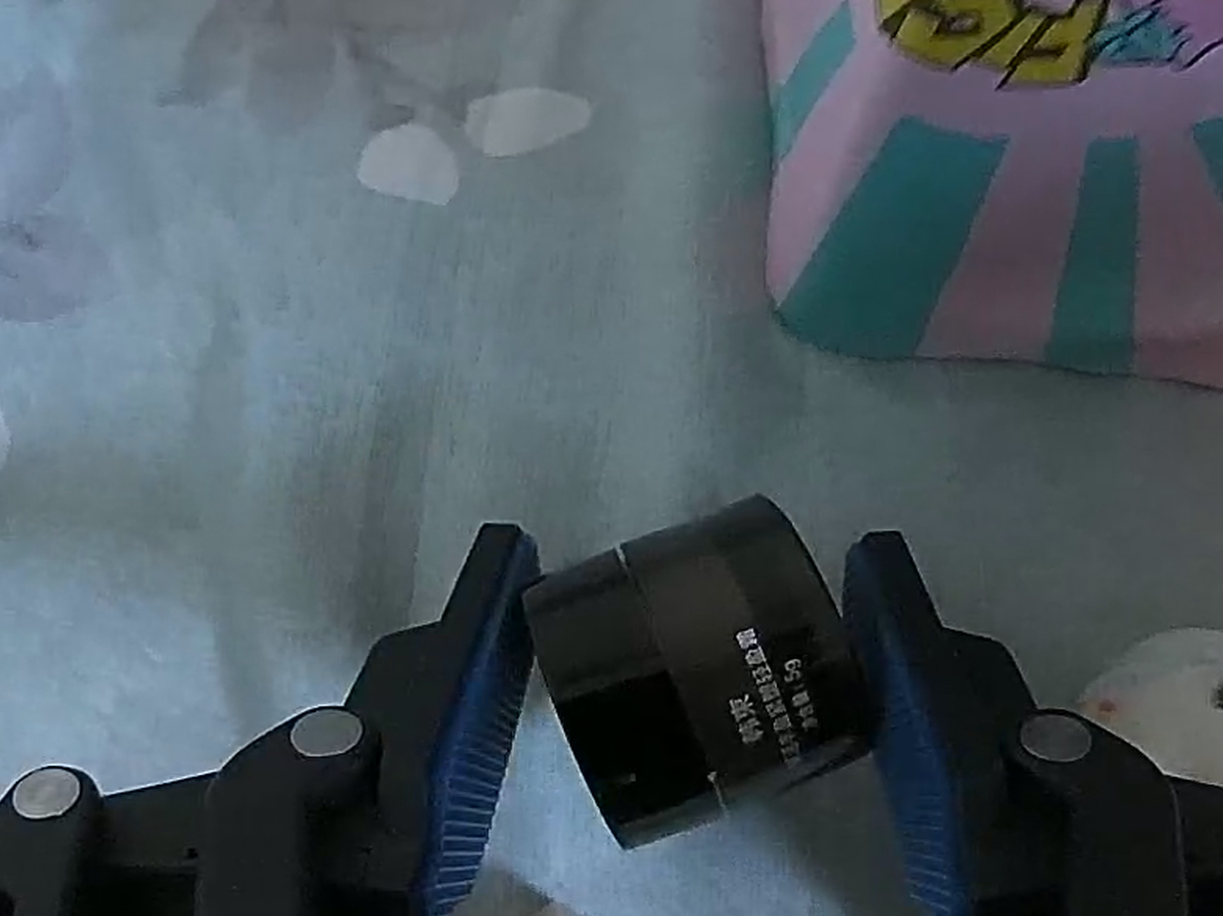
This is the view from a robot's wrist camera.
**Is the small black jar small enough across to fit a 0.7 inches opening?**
no

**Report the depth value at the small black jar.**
That's 3.9 inches.

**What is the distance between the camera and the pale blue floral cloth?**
Approximately 6.2 inches.

